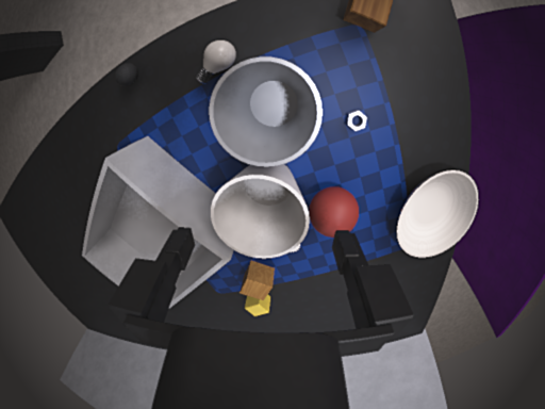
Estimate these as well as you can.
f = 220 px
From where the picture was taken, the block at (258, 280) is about 12.0 inches away.
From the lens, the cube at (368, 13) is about 5.2 inches away.
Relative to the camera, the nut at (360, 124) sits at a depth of 8.5 inches.
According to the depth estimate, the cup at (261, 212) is 10.5 inches from the camera.
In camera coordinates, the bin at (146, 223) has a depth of 12.3 inches.
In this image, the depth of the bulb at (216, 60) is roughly 6.8 inches.
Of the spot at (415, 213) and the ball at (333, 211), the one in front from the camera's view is the ball at (333, 211).
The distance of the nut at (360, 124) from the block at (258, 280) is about 9.5 inches.
